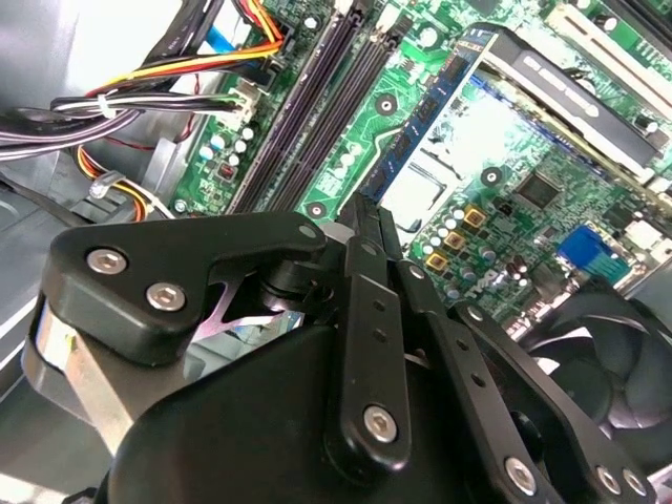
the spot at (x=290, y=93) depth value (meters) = 0.194
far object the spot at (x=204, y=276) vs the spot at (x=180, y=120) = spot at (x=180, y=120)
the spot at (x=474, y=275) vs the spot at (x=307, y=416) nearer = spot at (x=307, y=416)
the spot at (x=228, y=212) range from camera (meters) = 0.247
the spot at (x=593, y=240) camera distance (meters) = 0.248
